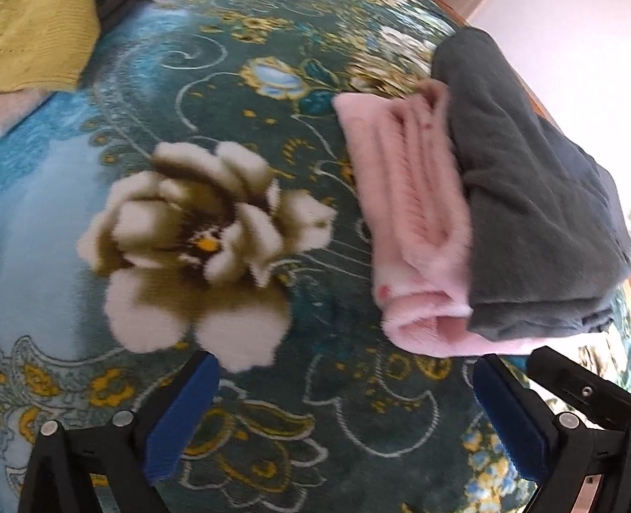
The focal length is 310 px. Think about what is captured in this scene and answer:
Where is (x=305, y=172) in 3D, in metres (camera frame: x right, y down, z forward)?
(-0.008, -0.064, 0.226)

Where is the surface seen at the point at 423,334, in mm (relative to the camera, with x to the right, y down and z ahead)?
(64, 47, 171)

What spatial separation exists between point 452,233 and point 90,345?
0.649 ft

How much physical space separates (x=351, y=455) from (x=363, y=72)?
0.40 m

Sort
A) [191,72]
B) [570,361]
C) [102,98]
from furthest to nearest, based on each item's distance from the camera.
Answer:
[191,72] > [102,98] > [570,361]

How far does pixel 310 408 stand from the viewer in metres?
0.15

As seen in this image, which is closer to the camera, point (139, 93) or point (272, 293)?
point (272, 293)

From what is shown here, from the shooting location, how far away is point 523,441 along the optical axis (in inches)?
2.37

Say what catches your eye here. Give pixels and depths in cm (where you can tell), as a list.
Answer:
- pale wall (612,63)
- teal floral blanket (217,77): 25.1 cm
- mustard knit (23,21)

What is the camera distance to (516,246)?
11.7cm

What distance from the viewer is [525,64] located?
142.4 centimetres

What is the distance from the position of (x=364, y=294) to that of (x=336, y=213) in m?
0.06

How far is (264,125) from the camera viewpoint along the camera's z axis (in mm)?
236

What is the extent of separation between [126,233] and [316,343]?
0.13 metres

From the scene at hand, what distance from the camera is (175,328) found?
0.491 feet

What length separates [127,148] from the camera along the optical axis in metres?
0.19

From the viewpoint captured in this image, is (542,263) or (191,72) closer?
(542,263)

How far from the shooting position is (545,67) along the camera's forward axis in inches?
50.62
